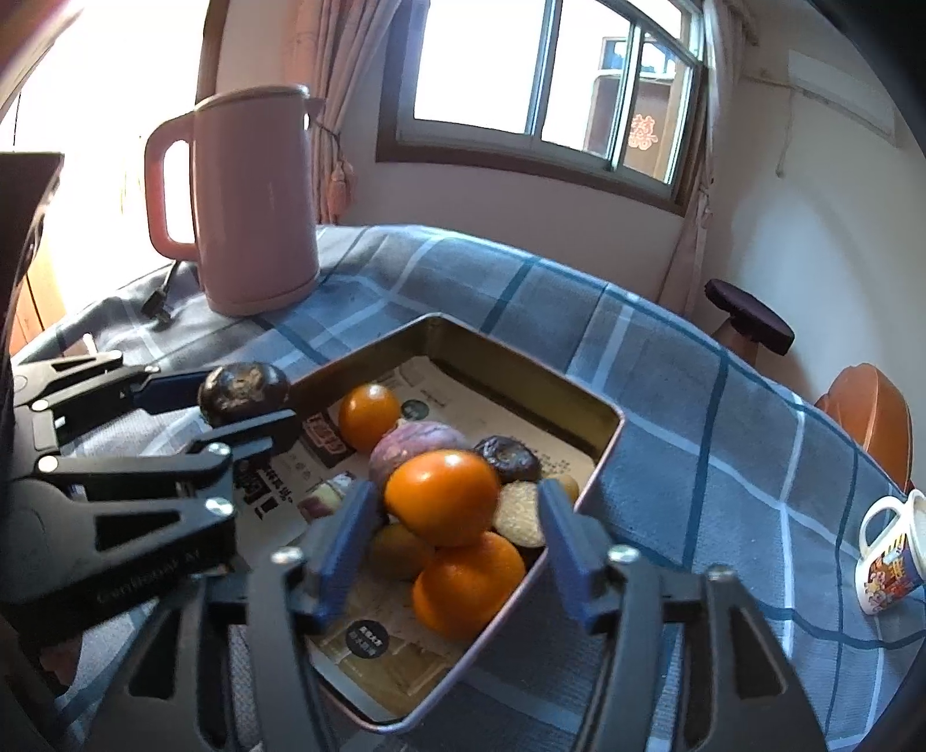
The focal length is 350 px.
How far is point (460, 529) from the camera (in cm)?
11.2
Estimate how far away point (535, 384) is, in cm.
22.6
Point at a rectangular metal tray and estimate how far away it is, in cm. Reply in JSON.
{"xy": [493, 369], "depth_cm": 24.3}
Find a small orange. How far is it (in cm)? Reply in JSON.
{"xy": [368, 413], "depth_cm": 18.7}
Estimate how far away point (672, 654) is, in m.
0.119
